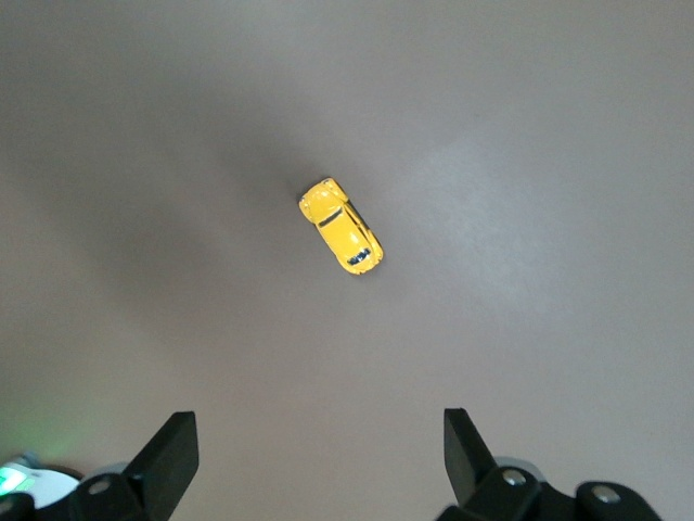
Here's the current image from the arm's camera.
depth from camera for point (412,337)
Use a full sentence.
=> The camera is separated from point (412,337) by 46.5 cm.
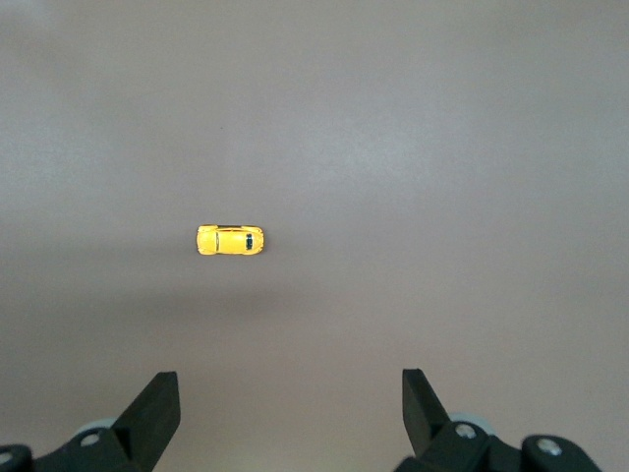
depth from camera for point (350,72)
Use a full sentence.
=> The camera is separated from point (350,72) by 59.6 cm.
